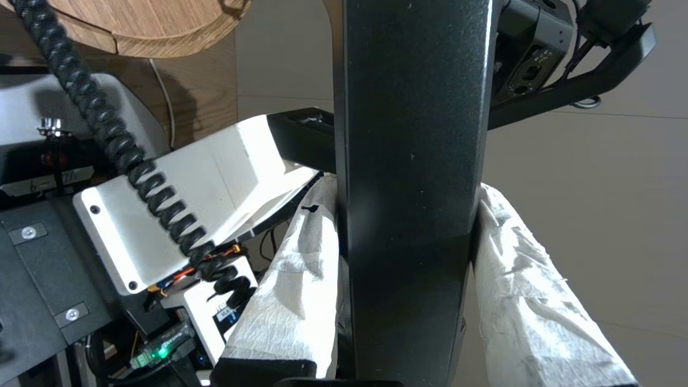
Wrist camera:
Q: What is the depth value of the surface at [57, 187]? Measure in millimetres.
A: 642 mm
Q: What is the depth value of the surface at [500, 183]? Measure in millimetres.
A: 1004 mm
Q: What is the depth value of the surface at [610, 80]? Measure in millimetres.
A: 265 mm
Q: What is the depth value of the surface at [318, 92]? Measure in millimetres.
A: 1175 mm
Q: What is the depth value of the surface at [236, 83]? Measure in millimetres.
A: 1300 mm
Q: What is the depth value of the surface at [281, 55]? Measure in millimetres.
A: 1210 mm
